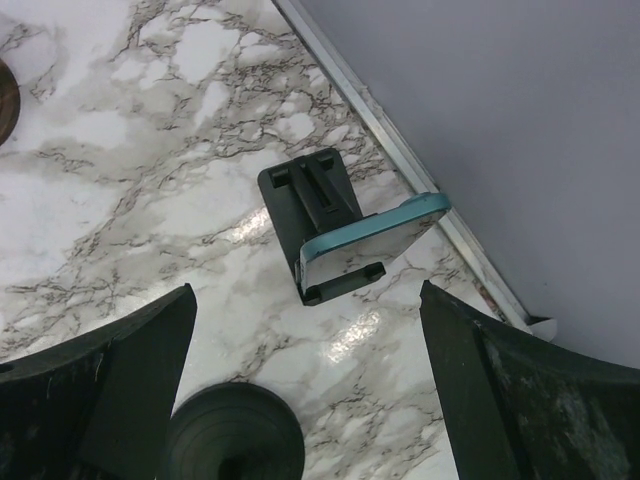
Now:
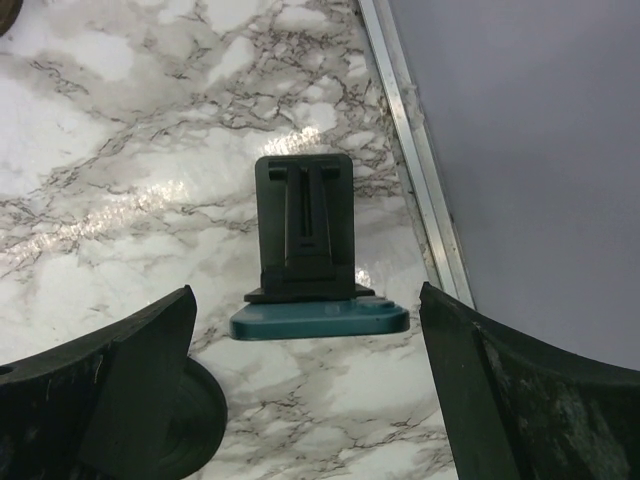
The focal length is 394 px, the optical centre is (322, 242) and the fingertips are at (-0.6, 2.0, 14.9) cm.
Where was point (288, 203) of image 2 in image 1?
[301, 190]
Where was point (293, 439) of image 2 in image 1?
[373, 434]
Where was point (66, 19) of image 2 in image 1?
[60, 109]
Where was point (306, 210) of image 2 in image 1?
[319, 191]
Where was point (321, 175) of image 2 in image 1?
[320, 165]
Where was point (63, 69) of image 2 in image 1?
[66, 151]
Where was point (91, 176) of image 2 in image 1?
[112, 237]
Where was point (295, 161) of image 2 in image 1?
[293, 162]
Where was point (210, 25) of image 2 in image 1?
[185, 79]
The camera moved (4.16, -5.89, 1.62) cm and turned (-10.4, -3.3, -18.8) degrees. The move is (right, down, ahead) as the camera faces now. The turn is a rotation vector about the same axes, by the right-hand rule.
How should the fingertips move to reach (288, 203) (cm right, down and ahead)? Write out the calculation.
In image 1: (301, 190)
Lens distortion: small
With the camera's turn undone = (301, 190) rotated by (10.4, 3.3, 18.8) degrees = (354, 115)
Parallax in y = 115 - 203 = -88 px
Pixels from centre = 115 - 242 = -127 px
Depth = (focal length · move down - pixels from centre · move ahead) / parallax = (394 · (-5.89) - (-127) · 1.62) / (-88) = (-2320.66 - (-205.74)) / (-88) = -2114.92 / (-88) = 24.0 cm
Right of the camera = (x - centre x) · depth / focal length = (288 - 322) · 24.0 / 394 = -2.1 cm
Down from the camera = (y - centre y) · depth / focal length = (203 - 242) · 24.0 / 394 = -2.4 cm
Offset = (right, down, depth) - fingertips = (-2.1, -2.4, 24.0) - (-0.6, 2.0, 14.9) = (-1.5, -4.4, 9.1) cm
Would the fingertips close on that exact spot? no
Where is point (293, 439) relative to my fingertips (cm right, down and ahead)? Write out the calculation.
In image 1: (373, 434)
Lens distortion: small
With the camera's turn undone = (373, 434) rotated by (10.4, 3.3, 18.8) degrees = (342, 363)
Parallax in y = 363 - 439 = -76 px
Pixels from centre = 363 - 242 = 121 px
Depth = (focal length · move down - pixels from centre · move ahead) / parallax = (394 · (-5.89) - 121 · 1.62) / (-76) = (-2320.66 - 196.02) / (-76) = -2516.68 / (-76) = 33.1 cm
Right of the camera ≈ -2.5 cm
Down from the camera ≈ 16.7 cm
Offset = (right, down, depth) - fingertips = (-2.5, 16.7, 33.1) - (-0.6, 2.0, 14.9) = (-1.9, 14.7, 18.2) cm
Would the fingertips close on that exact spot? no
